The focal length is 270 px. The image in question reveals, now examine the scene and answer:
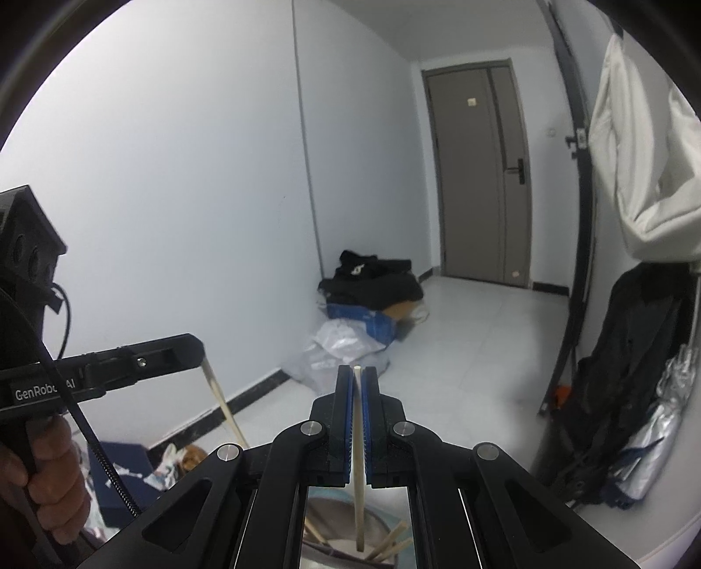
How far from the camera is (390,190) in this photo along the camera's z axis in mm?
1766

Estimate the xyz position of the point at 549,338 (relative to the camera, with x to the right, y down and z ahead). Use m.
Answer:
(1.118, 0.203, 1.287)

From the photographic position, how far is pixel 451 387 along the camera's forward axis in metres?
1.10

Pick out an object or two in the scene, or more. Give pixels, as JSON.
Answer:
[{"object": "cup", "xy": [327, 556]}, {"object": "upright chopstick", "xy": [359, 464]}]

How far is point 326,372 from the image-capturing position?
1120 millimetres

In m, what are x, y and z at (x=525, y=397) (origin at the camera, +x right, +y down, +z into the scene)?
(0.712, 0.399, 0.941)

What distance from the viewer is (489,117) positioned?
162.2cm

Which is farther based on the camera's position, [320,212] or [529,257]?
[529,257]

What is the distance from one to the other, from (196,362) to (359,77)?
1915mm

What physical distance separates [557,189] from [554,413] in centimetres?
170.4

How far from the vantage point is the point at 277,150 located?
1.02 metres

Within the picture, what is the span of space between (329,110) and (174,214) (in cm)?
99.4

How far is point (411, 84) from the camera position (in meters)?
1.76

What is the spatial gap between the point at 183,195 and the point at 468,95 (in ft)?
7.35

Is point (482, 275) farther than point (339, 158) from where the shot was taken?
Yes

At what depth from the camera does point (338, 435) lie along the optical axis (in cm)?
7.8

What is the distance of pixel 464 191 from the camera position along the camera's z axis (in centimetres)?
206.3

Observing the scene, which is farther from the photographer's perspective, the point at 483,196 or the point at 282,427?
the point at 483,196
